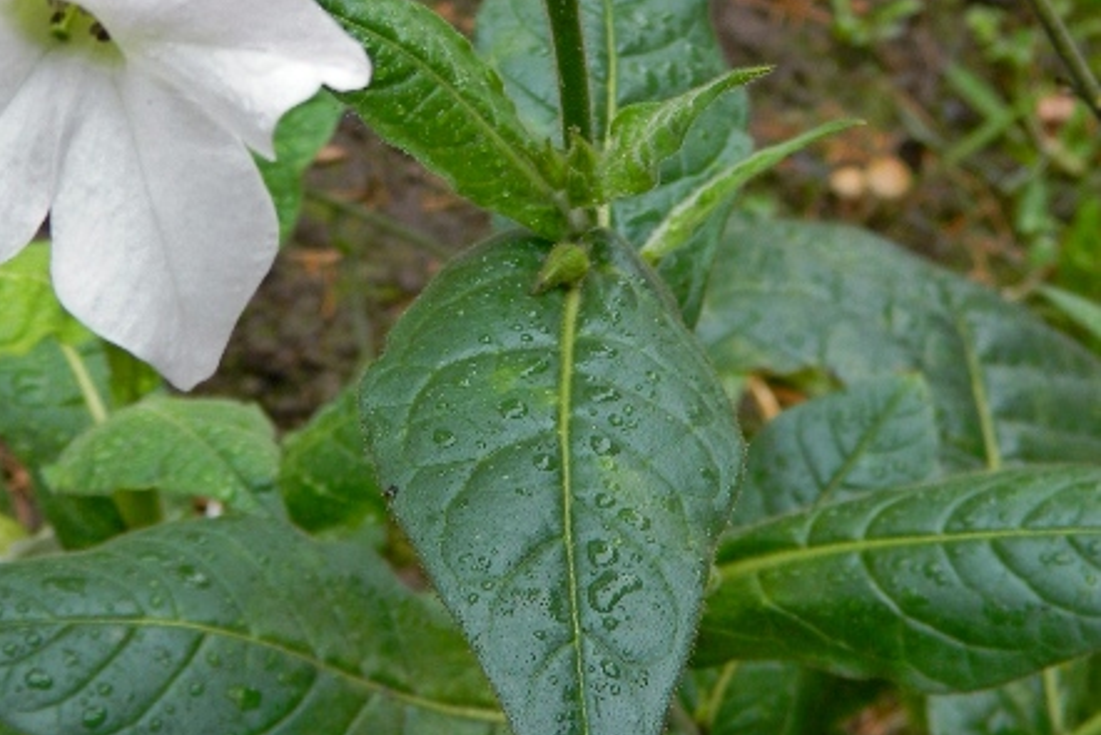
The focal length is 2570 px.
Does a 2 in opening suffice to grasp the flower petal near <160, 227> across its width?
yep

Please report the distance between the lens and the flower petal near <160, 227>.
8.8 in

how big is the flower petal near <160, 227> lengthwise
1.1 in

Between the large green leaf near <222, 676> and the flower petal near <160, 227>, how far is it?
3.0 in

